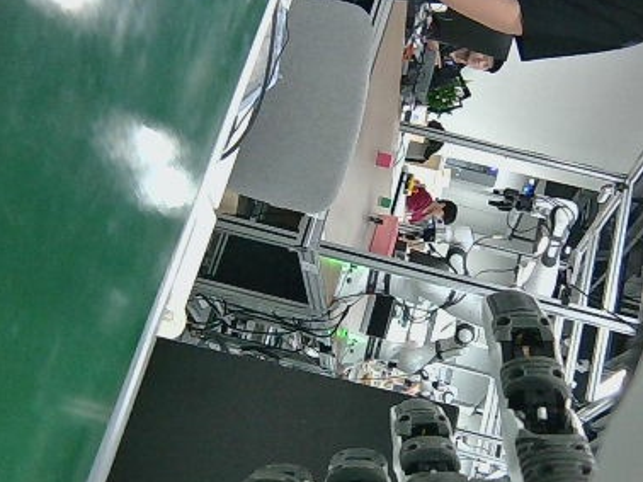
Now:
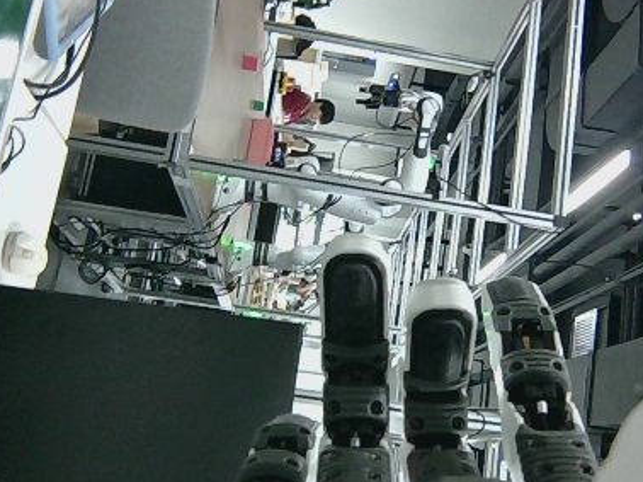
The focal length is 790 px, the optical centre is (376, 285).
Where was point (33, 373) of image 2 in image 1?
[172, 429]
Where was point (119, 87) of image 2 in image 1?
[267, 167]
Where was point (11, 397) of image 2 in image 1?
[146, 451]
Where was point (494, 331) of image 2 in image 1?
moved
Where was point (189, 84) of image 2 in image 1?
[334, 168]
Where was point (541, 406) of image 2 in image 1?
on the gripper
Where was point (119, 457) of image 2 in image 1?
out of view
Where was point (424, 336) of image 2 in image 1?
moved
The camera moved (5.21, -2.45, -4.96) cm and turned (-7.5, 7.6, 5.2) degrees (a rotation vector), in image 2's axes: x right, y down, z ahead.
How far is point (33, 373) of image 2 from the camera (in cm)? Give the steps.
Match in image 1: (172, 429)
Lens distortion: small
With the camera's turn undone = (172, 429) rotated by (7.5, -7.6, -5.2) degrees = (70, 351)
Disparity in x = 70 - 33 = 37 px
Pixels from centre = 70 - 376 = -306 px
Depth = (focal length · move right - pixels from centre · move ahead) / disparity = (790 · 5.21 - (-306) · (-4.96)) / 37 = (4115.9 - 1517.76) / 37 = 2598.14 / 37 = 70.2 cm
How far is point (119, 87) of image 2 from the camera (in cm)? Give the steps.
Match in image 1: (267, 167)
Lens distortion: small
With the camera's turn undone = (267, 167) rotated by (7.5, -7.6, -5.2) degrees = (137, 69)
Disparity in x = 137 - 119 = 18 px
Pixels from centre = 137 - 376 = -239 px
Depth = (focal length · move right - pixels from centre · move ahead) / disparity = (790 · 5.21 - (-239) · (-4.96)) / 18 = (4115.9 - 1185.44) / 18 = 2930.46 / 18 = 162.8 cm
